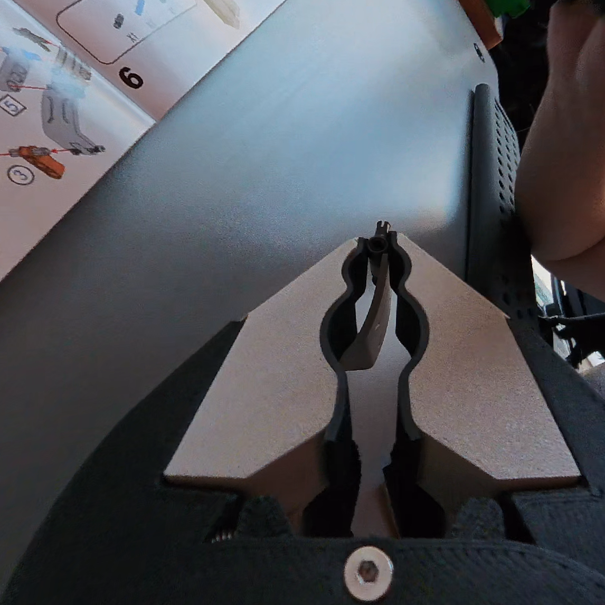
Let me know the depth of the grey worktop at (270, 154). [millimeters] Leave out the unit.
=> 204
How much distance separates the camera from the surface at (277, 26), in millimeters? Leave out the unit.
=> 243
The surface at (577, 181) is how far from the camera, in millimeters? Leave out the unit.
=> 261
depth from camera for the surface at (241, 89)
[millimeters] Leave out the unit.
=> 204
I'm wondering how far the grey worktop at (270, 154) is from the surface at (277, 26). [millimeters] Leave out the unit.
=> 97
Calculate the distance from the surface at (225, 71) to the surface at (241, 89). [millimeters] Leave out the unit.
=> 10
